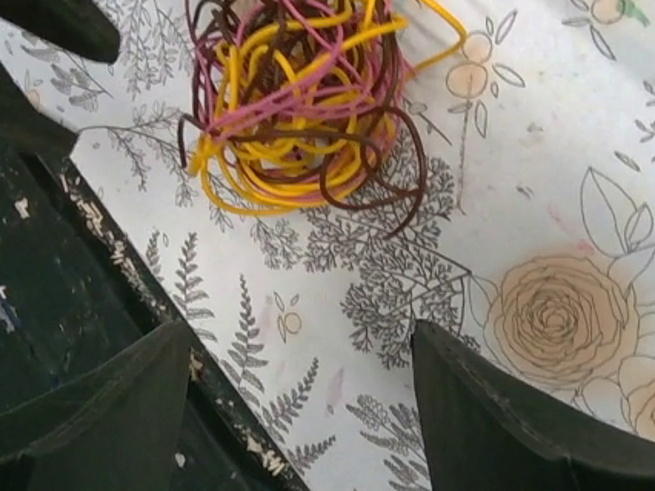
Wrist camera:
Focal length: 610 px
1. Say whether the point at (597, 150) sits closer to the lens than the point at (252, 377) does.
Yep.
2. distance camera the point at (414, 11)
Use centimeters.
20 cm.
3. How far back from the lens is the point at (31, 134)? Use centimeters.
12 cm.
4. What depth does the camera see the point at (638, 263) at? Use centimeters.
17 cm.
